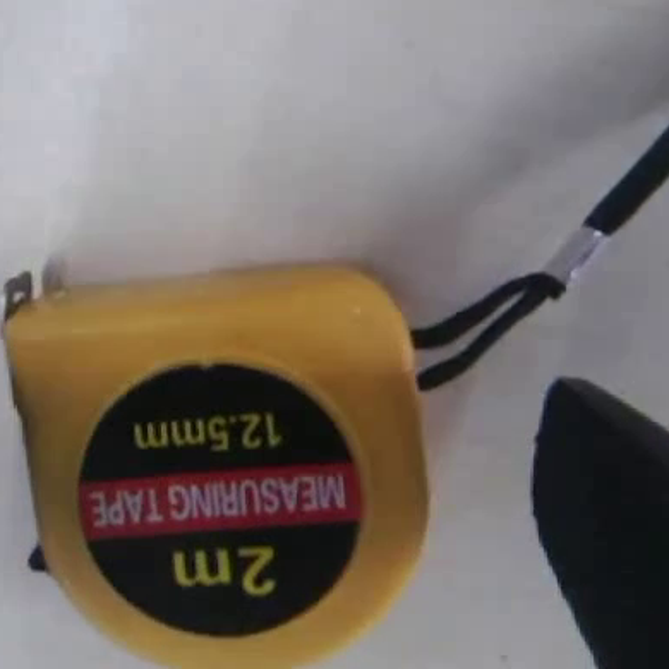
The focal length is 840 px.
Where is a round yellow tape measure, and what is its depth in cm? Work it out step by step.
Pixel: (223, 429)
Edges: (33, 491), (423, 454)
Apparent size = sqrt((423 - 33)^2 + (491 - 454)^2) = 392 px
Physical size: about 5.7 cm
Depth = focal length * physical size / apparent size = 840 * 5.7 / 392 = 12.2 cm
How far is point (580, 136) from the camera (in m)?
0.133
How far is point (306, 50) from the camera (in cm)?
13.4
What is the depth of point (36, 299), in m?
0.130
